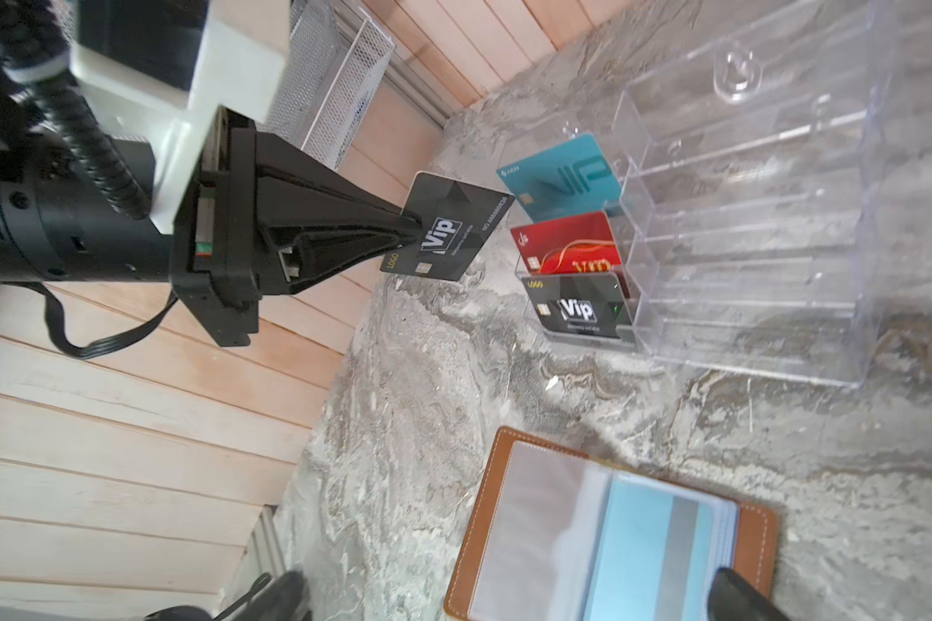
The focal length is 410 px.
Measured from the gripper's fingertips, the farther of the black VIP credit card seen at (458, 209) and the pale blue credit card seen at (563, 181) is the pale blue credit card.
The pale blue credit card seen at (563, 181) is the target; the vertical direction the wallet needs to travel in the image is up.
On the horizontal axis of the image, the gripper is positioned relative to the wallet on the left.
